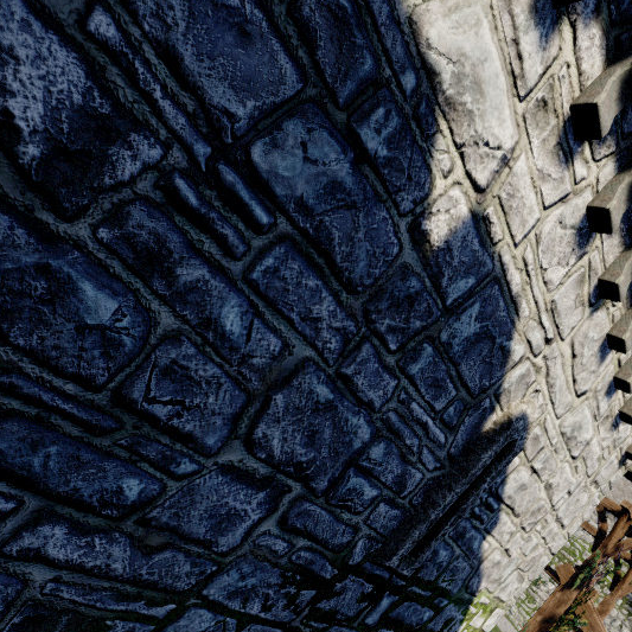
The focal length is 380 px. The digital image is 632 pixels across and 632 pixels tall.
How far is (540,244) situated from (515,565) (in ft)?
18.4

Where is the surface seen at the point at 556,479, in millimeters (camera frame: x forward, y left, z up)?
(5649, -3650, -2492)

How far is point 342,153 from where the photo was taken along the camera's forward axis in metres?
2.28

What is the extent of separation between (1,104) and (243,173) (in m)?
1.01

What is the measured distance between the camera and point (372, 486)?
3561 millimetres

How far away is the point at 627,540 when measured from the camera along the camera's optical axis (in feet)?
34.9

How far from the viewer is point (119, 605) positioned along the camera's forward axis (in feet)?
8.70

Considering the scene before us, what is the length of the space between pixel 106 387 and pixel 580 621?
1373 cm

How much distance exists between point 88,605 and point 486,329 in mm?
3780

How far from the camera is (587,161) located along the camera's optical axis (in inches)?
133

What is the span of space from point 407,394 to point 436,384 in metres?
0.35

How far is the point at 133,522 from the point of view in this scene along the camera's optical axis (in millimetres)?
2473

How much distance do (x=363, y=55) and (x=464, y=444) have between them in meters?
3.67

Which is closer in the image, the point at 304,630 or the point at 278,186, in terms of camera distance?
the point at 278,186

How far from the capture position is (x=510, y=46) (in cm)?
258

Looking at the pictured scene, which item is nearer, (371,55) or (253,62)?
(253,62)

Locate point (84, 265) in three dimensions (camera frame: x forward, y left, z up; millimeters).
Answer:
(1859, 1122, 243)

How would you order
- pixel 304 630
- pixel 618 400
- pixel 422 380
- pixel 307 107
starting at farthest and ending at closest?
pixel 618 400
pixel 304 630
pixel 422 380
pixel 307 107

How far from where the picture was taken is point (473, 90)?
2.56 meters

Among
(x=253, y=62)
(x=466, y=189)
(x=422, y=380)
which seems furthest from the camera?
(x=422, y=380)

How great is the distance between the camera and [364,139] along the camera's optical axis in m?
2.32

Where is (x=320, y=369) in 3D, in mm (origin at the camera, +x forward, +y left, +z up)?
(2770, -35, -397)
